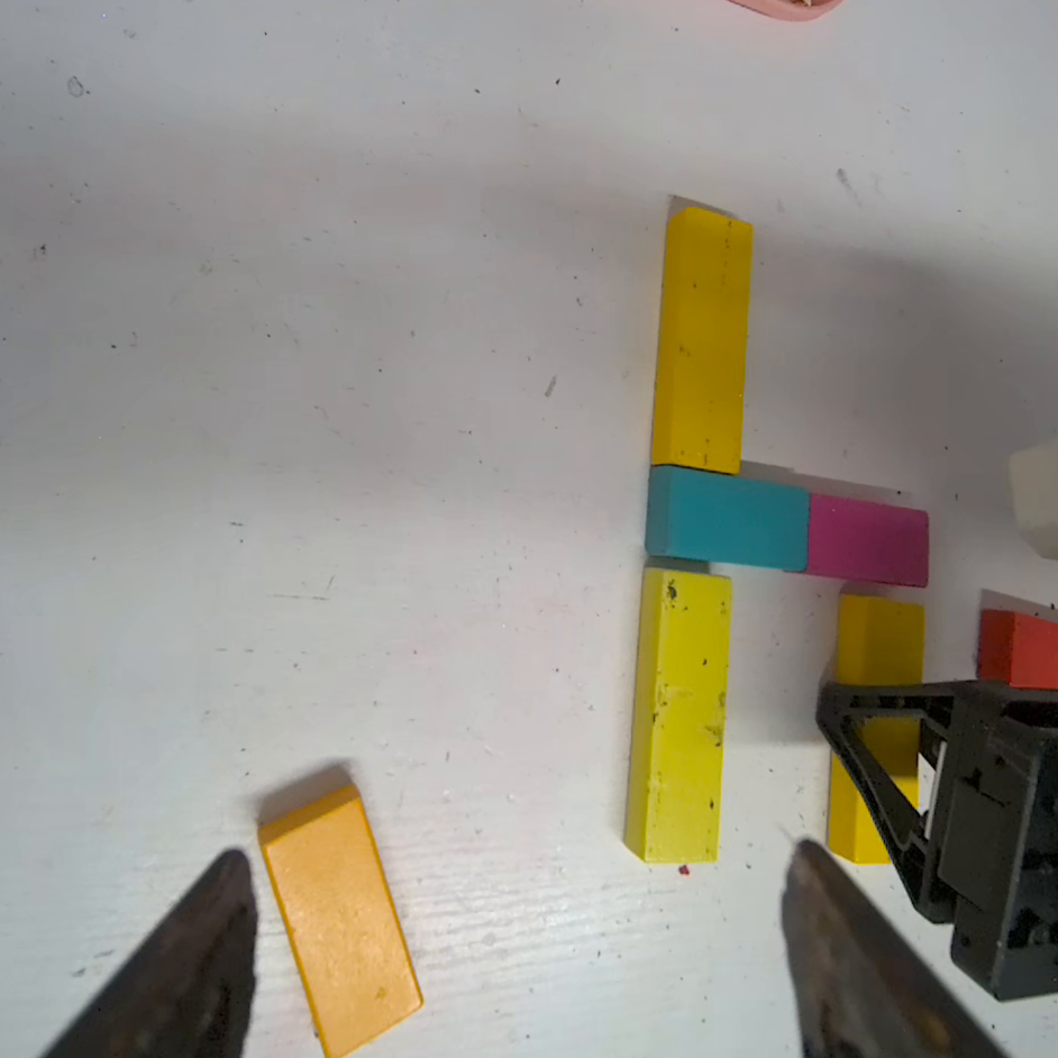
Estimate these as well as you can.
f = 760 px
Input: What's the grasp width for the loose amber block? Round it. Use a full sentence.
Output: The loose amber block is approximately 1 in in width.
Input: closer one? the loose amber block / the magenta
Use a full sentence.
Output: In the comparison between the loose amber block and the magenta, the closer to the camera is the loose amber block.
